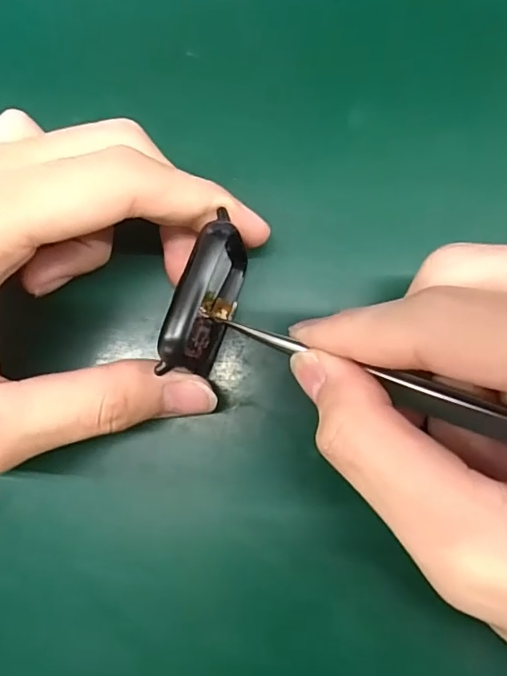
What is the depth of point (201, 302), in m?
0.151
